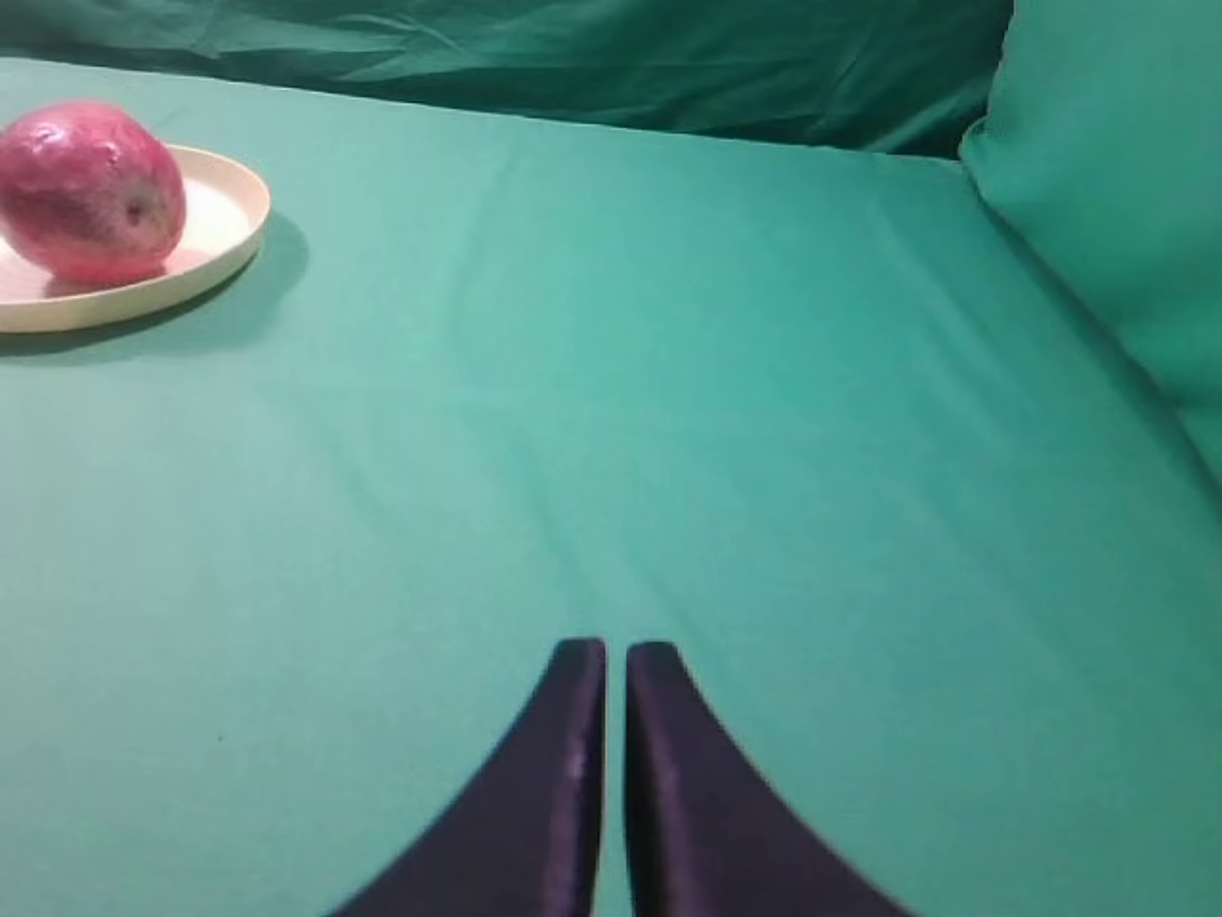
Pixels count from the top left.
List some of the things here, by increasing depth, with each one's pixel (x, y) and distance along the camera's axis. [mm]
- red apple: [88, 195]; 396 mm
- white plate: [228, 203]; 513 mm

